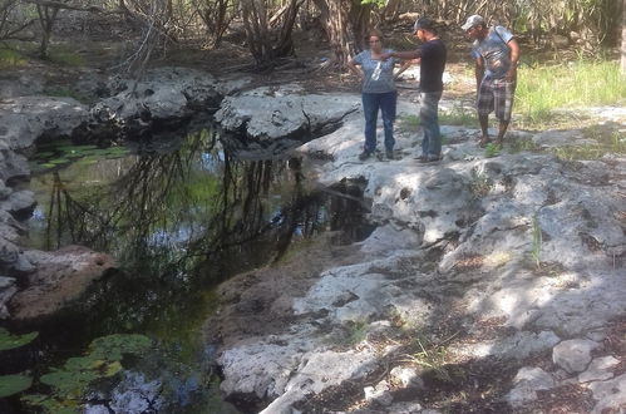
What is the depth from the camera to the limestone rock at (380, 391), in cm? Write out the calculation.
Opposite edges: (364, 396), (393, 396)
True size parallel to the image plane: about 17.7 cm
Size in the image = 393 - 364 = 29 px
Focal length: about 680 px
Distance from the camera = focal length * true size / size in the image = 680 * 17.7 / 29 = 415.0 cm
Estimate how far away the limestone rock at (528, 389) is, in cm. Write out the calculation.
Opposite edges: (507, 401), (548, 372)
True size parallel to the image plane: about 28.3 cm
Size in the image = sqrt((548 - 507)^2 + (401 - 372)^2) = 50 px
Distance from the camera = focal length * true size / size in the image = 680 * 28.3 / 50 = 384.9 cm
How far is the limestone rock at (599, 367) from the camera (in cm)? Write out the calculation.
Opposite edges: (578, 380), (620, 361)
True size parallel to the image plane: about 25.9 cm
Size in the image = sqrt((620 - 578)^2 + (380 - 361)^2) = 46 px
Distance from the camera = focal length * true size / size in the image = 680 * 25.9 / 46 = 382.9 cm
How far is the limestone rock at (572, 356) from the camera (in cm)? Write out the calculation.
Opposite edges: (553, 348), (597, 347)
True size parallel to the image plane: about 25.7 cm
Size in the image = sqrt((597 - 553)^2 + (348 - 347)^2) = 44 px
Distance from the camera = focal length * true size / size in the image = 680 * 25.7 / 44 = 397.2 cm
